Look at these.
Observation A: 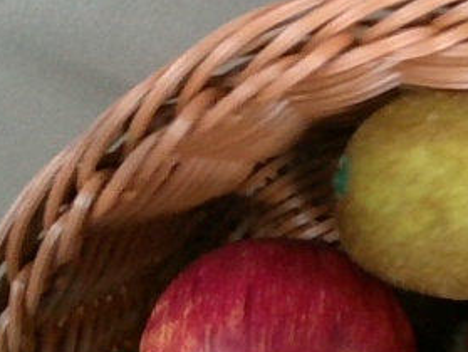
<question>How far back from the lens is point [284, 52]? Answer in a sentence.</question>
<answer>The distance between the lens and point [284, 52] is 4.9in.</answer>
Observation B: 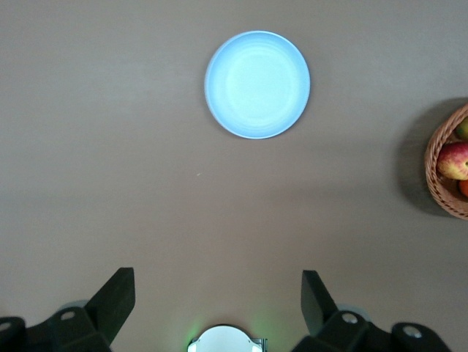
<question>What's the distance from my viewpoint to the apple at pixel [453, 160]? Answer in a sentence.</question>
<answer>The apple at pixel [453, 160] appears at a camera distance of 20.3in.</answer>
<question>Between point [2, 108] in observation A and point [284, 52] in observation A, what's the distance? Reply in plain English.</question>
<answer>Straight-line distance, point [2, 108] in observation A to point [284, 52] in observation A: 4.4in.</answer>
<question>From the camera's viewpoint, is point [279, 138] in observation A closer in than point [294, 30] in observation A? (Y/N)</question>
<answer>N</answer>
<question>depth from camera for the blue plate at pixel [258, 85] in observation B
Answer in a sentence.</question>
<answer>The z-distance from the camera to the blue plate at pixel [258, 85] in observation B is 22.1in.</answer>
